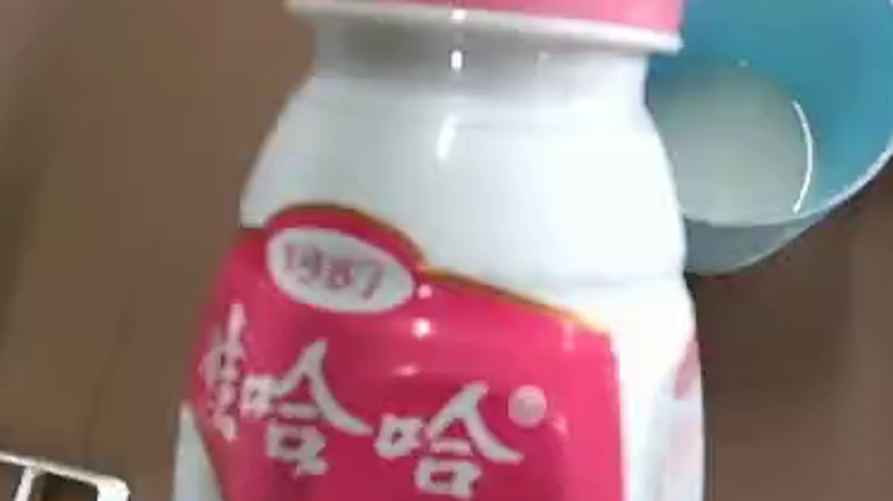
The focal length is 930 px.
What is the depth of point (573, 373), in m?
0.077
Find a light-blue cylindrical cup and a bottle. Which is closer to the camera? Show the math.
Light-blue cylindrical cup: at (784, 98), depth ~ 25.9 cm
Bottle: at (442, 442), depth ~ 7.6 cm
Comparison: 7.6 < 25.9
Closer: bottle
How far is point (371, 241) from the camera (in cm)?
7.8
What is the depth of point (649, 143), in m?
0.089
